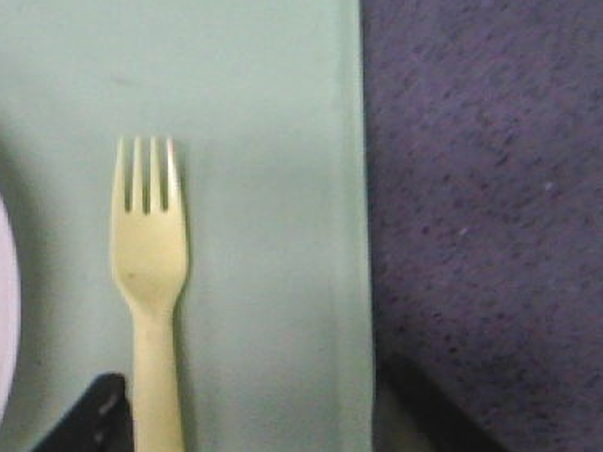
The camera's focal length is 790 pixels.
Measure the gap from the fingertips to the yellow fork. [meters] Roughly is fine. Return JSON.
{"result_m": 0.15}
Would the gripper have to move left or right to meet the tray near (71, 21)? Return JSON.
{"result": "left"}
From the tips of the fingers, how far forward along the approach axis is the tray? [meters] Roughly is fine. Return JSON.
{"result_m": 0.19}
